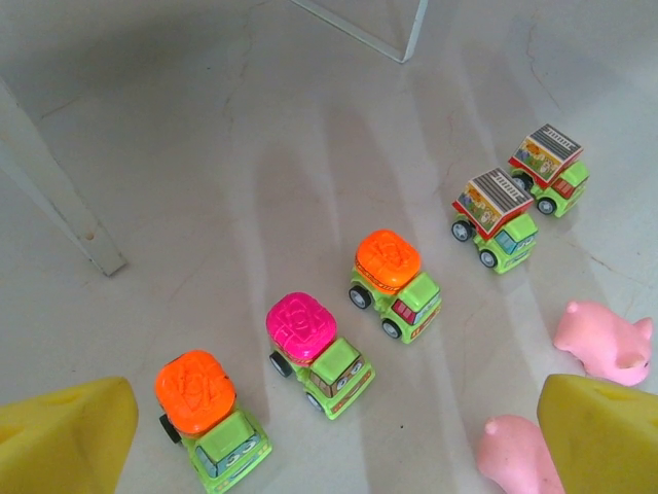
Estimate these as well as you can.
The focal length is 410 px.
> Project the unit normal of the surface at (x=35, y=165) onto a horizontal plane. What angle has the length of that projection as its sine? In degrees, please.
Around 90 degrees.
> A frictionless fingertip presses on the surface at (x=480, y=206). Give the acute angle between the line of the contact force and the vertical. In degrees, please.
Around 88 degrees.
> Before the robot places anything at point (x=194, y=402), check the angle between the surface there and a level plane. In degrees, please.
Around 0 degrees.
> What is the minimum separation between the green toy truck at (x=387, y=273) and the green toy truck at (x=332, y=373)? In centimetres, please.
Around 2.3 centimetres.
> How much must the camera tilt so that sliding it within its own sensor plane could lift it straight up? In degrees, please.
Around 56 degrees.
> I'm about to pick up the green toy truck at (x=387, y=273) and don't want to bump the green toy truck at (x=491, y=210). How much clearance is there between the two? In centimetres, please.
Around 4.7 centimetres.
